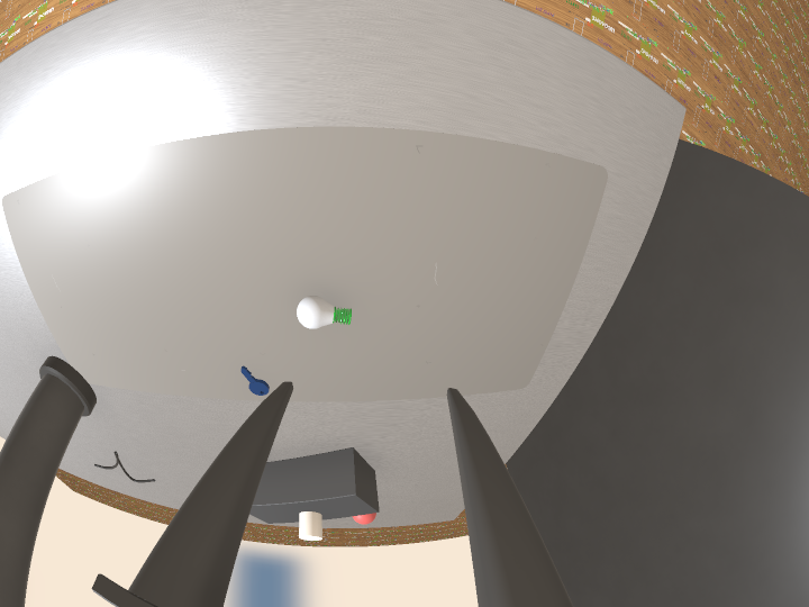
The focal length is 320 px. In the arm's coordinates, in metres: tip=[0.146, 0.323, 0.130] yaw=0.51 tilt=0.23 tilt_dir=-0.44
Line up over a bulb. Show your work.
Bulb: at (320, 313)
Spot straight below the gripper: (361, 264)
Gap right in the image ≈ -0.027 m
Gap up in the image ≈ -0.024 m
Image right, in the arm's axes = (cos(yaw), sin(yaw)) = (cos(0.51), sin(0.51)) = (0.873, 0.488)
Image up, in the arm's axes = (-sin(yaw), cos(yaw)) = (-0.488, 0.873)
Move = gap right × image right + gap up × image up = -0.027 × (0.873, 0.488) + (-0.024) × (-0.488, 0.873) = (-0.012, -0.034) m
New position = tip + move = (0.146, 0.323) + (-0.012, -0.034) = (0.134, 0.289) m
Length of the move = √((-0.012)² + (-0.034)²) = 0.036 m
Already lined up (within 0.02 m)? 0.036 ≥ 0.02, so no
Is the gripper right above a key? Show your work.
Key: at (255, 383)
Spot straight below the gripper: (361, 264)
Gap right in the image ≈ -0.100 m
Gap up in the image ≈ -0.110 m
Image right, in the arm's axes = (cos(yaw), sin(yaw)) = (cos(0.51), sin(0.51)) = (0.873, 0.488)
Image up, in the arm's axes = (-sin(yaw), cos(yaw)) = (-0.488, 0.873)
Move = gap right × image right + gap up × image up = -0.100 × (0.873, 0.488) + (-0.110) × (-0.488, 0.873) = (-0.034, -0.145) m
New position = tip + move = (0.146, 0.323) + (-0.034, -0.145) = (0.112, 0.178) m
Length of the move = √((-0.034)² + (-0.145)²) = 0.149 m
Lined up (within 0.02 m)? 0.149 ≥ 0.02, so no
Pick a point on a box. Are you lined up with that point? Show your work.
Box: at (316, 487)
Spot straight below the gripper: (361, 264)
Gap right in the image ≈ -0.065 m
Gap up in the image ≈ -0.245 m
Image right, in the arm's axes = (cos(yaw), sin(yaw)) = (cos(0.51), sin(0.51)) = (0.873, 0.488)
Image up, in the arm's axes = (-sin(yaw), cos(yaw)) = (-0.488, 0.873)
Move = gap right × image right + gap up × image up = -0.065 × (0.873, 0.488) + (-0.245) × (-0.488, 0.873) = (0.063, -0.246) m
New position = tip + move = (0.146, 0.323) + (0.063, -0.246) = (0.209, 0.077) m
Length of the move = √(0.063² + (-0.246)²) = 0.254 m
Lined up (within 0.02 m)? 0.254 ≥ 0.02, so no
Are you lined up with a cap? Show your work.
Cap: at (310, 526)
Spot straight below the gripper: (361, 264)
Gap right in the image ≈ -0.079 m
Gap up in the image ≈ -0.285 m
Image right, in the arm's axes = (cos(yaw), sin(yaw)) = (cos(0.51), sin(0.51)) = (0.873, 0.488)
Image up, in the arm's axes = (-sin(yaw), cos(yaw)) = (-0.488, 0.873)
Move = gap right × image right + gap up × image up = -0.079 × (0.873, 0.488) + (-0.285) × (-0.488, 0.873) = (0.070, -0.287) m
New position = tip + move = (0.146, 0.323) + (0.070, -0.287) = (0.216, 0.036) m
Length of the move = √(0.070² + (-0.287)²) = 0.295 m
Lined up (within 0.02 m)? 0.295 ≥ 0.02, so no
